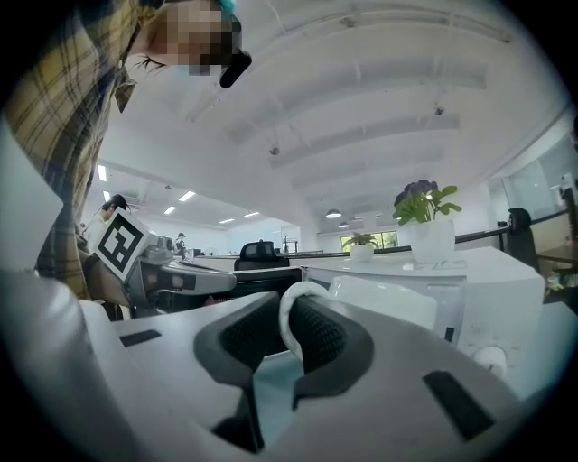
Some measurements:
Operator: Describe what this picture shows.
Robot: A gripper with dark, textured jaws is closed around a curved white piece, with greenery and a white box-like object beyond it and a person in a plaid shirt at the left.
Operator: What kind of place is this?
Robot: A bright, open office-like room
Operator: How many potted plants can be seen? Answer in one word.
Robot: Two
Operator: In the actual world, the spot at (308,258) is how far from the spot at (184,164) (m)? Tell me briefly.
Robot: The spot at (308,258) and the spot at (184,164) are 2.60 meters apart.
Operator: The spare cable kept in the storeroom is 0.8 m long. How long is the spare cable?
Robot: 0.8 m
